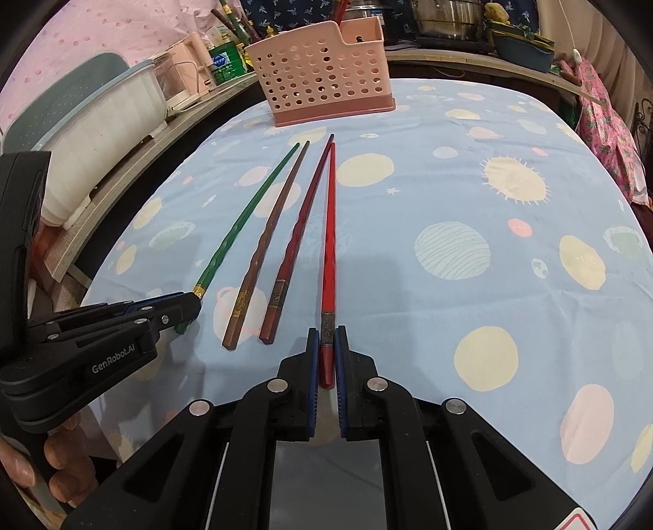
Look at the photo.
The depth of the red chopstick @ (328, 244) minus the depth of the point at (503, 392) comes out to 7.6 centimeters.
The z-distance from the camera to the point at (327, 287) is 14.6 centimeters.
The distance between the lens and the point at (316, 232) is 18.0 centimeters.
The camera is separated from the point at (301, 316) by 14.4 centimeters.
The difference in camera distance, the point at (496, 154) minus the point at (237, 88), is -28.8 centimeters.
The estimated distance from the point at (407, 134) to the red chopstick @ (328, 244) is 16.9 centimeters.
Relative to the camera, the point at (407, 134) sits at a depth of 23.2 centimeters.
